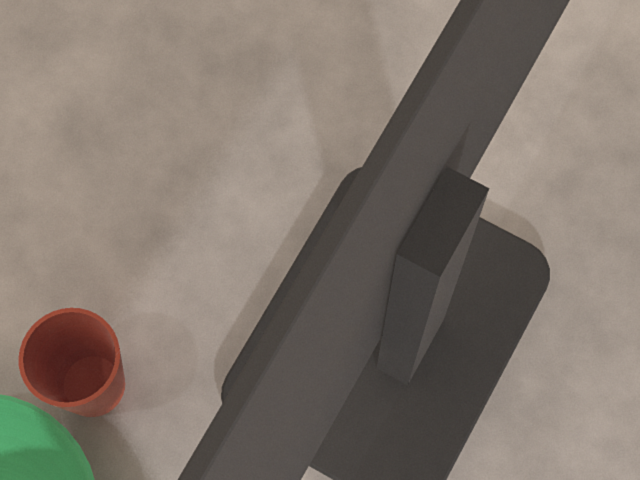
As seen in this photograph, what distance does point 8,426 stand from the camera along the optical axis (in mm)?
887

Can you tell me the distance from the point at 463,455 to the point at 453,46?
469 millimetres

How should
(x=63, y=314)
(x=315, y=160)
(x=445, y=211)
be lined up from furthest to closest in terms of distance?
(x=315, y=160) > (x=63, y=314) > (x=445, y=211)

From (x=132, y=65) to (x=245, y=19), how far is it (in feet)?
0.313

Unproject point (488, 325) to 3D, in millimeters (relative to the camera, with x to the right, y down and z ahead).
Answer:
(121, 61, 924)

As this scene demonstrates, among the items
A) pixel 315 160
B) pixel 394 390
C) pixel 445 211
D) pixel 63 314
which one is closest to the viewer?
pixel 445 211

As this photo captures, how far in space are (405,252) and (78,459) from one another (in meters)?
0.321

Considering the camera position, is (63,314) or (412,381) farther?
(412,381)

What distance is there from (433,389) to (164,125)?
11.27 inches

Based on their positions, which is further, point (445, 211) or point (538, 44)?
point (538, 44)

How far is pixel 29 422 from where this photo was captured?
879 mm

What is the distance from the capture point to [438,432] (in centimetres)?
90.0

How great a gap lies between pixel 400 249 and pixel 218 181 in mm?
336

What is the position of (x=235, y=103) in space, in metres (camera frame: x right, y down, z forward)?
(-0.065, -0.105, 0.989)

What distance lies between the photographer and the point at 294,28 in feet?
3.310

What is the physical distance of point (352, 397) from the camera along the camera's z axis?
90.8cm

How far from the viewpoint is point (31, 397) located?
3.016 ft

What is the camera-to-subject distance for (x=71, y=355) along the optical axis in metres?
0.909

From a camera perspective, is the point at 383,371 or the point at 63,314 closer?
the point at 63,314

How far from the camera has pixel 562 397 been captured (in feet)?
3.012

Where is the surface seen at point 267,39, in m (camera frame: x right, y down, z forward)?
(-0.041, -0.156, 1.006)

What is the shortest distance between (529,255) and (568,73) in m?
0.156

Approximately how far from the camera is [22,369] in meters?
0.833
